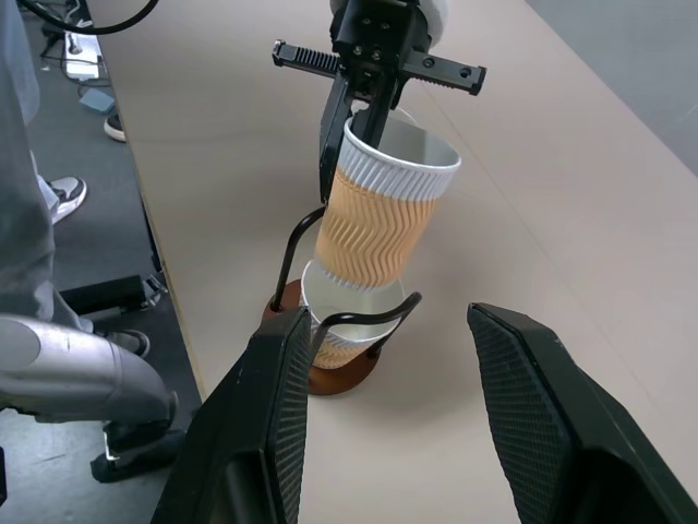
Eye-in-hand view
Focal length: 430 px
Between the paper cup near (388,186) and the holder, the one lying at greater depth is the holder.
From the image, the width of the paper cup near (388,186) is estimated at fifty-four millimetres.
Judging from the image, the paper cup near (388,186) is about one hundred seven millimetres long.
